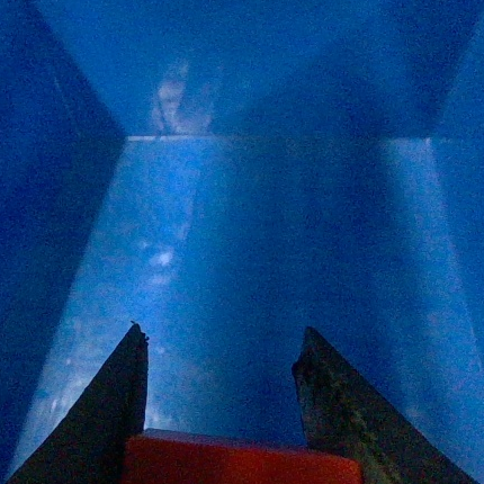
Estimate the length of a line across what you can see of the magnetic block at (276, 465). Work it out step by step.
Real size ≈ 3.5 cm
Edges: (125, 465), (359, 465)
Apparent size = 359 − 125 = 234 px
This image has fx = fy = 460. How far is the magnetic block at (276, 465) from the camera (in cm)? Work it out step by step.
Distance = focal length × real size / apparent size = 460 × 3.5 / 234 = 6.9 cm
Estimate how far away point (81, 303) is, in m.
0.325
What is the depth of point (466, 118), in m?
0.299
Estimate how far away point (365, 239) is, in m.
0.326
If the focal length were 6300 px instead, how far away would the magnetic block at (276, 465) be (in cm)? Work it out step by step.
Distance = focal length × real size / apparent size = 6300 × 3.5 / 234 = 94.2 cm
